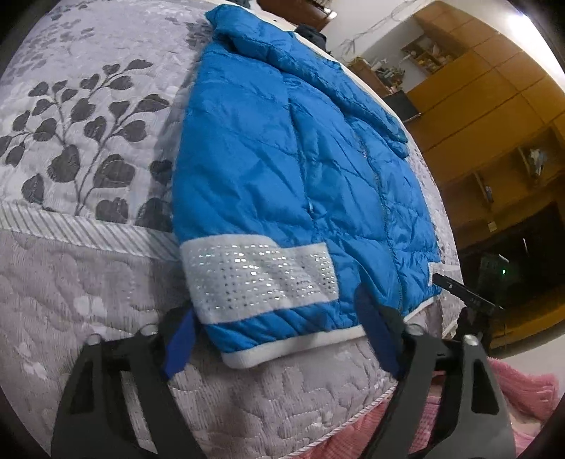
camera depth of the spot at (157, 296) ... 9cm
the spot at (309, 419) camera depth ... 11cm
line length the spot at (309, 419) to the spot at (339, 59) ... 343cm
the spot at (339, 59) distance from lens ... 225cm
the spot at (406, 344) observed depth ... 7cm
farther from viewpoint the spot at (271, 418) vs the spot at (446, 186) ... The spot at (446, 186)
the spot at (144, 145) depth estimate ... 11cm
